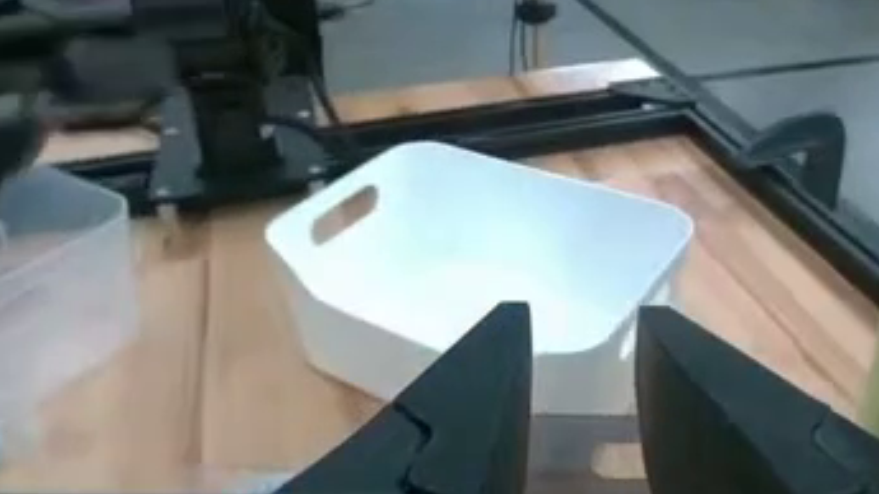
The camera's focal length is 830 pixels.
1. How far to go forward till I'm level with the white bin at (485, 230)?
37.8 centimetres or so.
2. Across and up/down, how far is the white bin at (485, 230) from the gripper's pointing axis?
Shift 3.3 centimetres to the left and 14.7 centimetres down.
